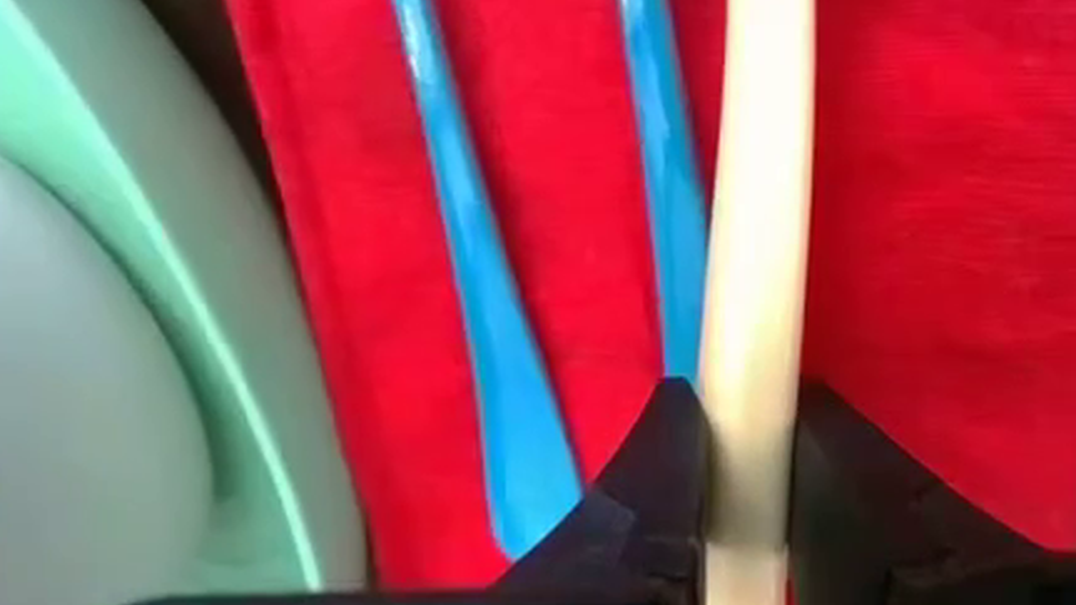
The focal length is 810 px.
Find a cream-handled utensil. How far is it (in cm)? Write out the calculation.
Pixel: (755, 200)
Edge pixels: (707, 272), (804, 274)
Size in the image = √((804 − 707)² + (274 − 272)²) = 97 px
Real size ≈ 1.1 cm
Distance from the camera = focal length × real size ÷ size in the image = 810 × 1.1 ÷ 97 = 9.2 cm
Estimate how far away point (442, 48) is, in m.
0.11
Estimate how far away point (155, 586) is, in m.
0.17
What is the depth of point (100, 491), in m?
0.15
